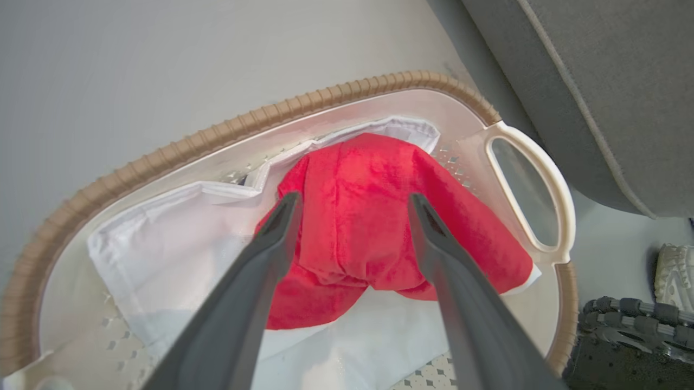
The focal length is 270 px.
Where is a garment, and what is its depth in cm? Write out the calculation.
Pixel: (355, 179)
Edge pixels: (371, 134), (399, 293)
Span in the image = sqrt((399 - 371)^2 + (293 - 134)^2) = 161 px
True span ≈ 11.5 cm
Distance = focal length * true span / span in the image = 270 * 11.5 / 161 = 19.3 cm
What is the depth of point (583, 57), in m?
0.276
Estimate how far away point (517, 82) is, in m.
0.372
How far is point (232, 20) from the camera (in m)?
0.302
